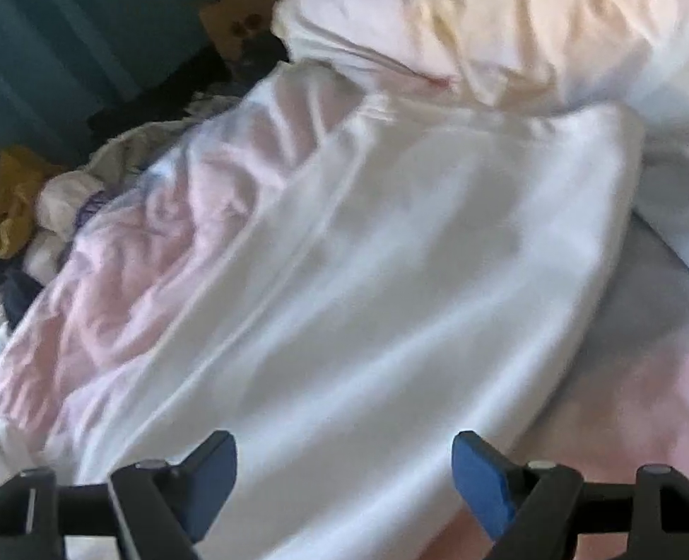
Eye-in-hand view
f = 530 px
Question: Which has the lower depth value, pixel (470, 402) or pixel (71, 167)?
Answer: pixel (470, 402)

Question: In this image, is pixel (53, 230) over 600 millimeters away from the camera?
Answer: yes

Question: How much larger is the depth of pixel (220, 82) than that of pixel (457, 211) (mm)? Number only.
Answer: 1232

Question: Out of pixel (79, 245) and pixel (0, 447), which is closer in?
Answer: pixel (0, 447)

